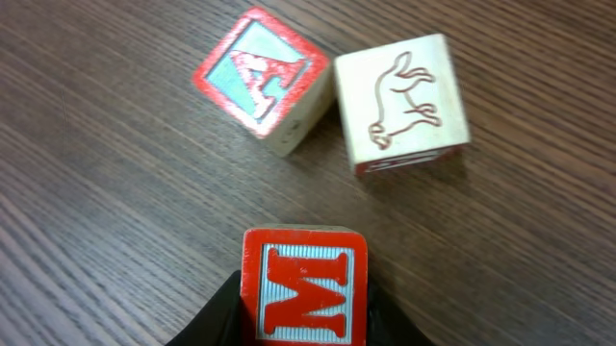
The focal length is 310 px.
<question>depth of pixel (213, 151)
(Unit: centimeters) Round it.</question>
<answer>Estimated at 12 centimeters.</answer>
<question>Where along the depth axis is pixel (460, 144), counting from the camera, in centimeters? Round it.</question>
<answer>The depth is 8 centimeters.</answer>
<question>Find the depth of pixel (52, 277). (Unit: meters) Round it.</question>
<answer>The camera is 0.12 meters from pixel (52, 277).</answer>
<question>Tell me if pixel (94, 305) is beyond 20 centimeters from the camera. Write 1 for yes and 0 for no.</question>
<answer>0</answer>
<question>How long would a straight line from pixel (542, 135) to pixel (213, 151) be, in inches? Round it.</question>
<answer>Looks like 5 inches.</answer>
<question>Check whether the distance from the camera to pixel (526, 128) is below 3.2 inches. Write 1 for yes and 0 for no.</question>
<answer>0</answer>
